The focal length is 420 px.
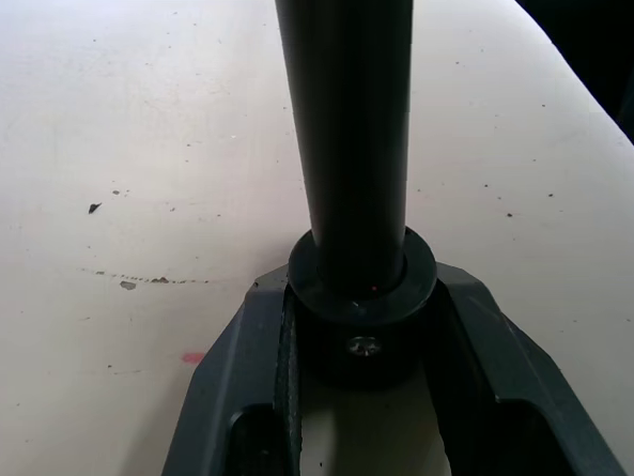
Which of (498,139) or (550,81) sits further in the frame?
(550,81)

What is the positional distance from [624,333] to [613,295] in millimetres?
11

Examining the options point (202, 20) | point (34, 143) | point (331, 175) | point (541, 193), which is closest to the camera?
point (331, 175)

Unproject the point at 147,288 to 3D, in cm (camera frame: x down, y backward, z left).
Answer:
(1.3, -10.9, 4.4)

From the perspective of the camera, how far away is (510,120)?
158mm

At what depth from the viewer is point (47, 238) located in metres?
0.125

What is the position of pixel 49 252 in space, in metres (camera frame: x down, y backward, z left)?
(0.004, -0.121, 0.077)

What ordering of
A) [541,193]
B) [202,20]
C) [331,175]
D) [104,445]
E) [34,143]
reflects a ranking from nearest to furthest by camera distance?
[331,175], [104,445], [541,193], [34,143], [202,20]

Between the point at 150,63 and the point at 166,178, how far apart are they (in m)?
0.093

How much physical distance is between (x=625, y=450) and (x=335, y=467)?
5.6cm

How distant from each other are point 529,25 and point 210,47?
165mm

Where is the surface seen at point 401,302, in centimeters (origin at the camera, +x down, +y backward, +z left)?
(1.1, -7.3, -1.5)

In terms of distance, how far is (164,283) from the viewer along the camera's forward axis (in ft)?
0.360

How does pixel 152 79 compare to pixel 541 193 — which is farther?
pixel 152 79

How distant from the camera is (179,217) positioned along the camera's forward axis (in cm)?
12.6

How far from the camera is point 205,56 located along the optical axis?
0.203 m

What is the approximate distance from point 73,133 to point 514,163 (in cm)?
16.4

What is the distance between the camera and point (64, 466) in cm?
8.1

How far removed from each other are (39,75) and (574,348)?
237 mm

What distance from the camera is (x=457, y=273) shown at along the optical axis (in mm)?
79

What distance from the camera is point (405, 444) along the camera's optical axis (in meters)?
0.082

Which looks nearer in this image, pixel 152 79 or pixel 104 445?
pixel 104 445

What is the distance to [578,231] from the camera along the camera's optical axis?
0.119m
